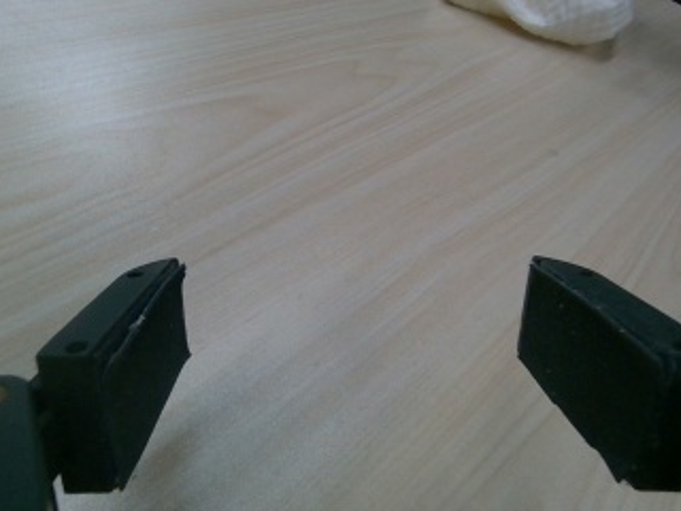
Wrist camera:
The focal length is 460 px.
distance from camera to point (x=37, y=182)?
A) 1.143 metres
B) 0.302 metres
C) 0.588 metres
D) 0.155 metres
-> D) 0.155 metres
Point (x=516, y=448) — depth?
A) 0.146 metres
B) 0.301 metres
-> A) 0.146 metres
Checking: how far is point (x=452, y=388) from my camera right now?
A) 0.058 metres
B) 0.094 metres
C) 0.247 metres
D) 0.152 metres
-> D) 0.152 metres
Depth comparison between point (x=35, y=409) and point (x=399, y=22): which is farther?
A) point (x=399, y=22)
B) point (x=35, y=409)
-> A) point (x=399, y=22)
Is the camera more than 0.2 metres away from point (x=543, y=337)?
A) Yes
B) No
-> B) No
please estimate depth for point (x=662, y=101)
A) 0.615 metres
B) 0.334 metres
C) 0.181 metres
-> B) 0.334 metres
Between point (x=662, y=101) and point (x=35, y=409), how far is it?
A) 0.836 metres
B) 0.193 metres
C) 0.093 metres
D) 0.402 metres
-> D) 0.402 metres
Tell me the distance between point (x=37, y=182) and point (x=399, y=22).
A) 1.050 metres
B) 0.243 metres
C) 0.505 metres
D) 0.117 metres
-> B) 0.243 metres
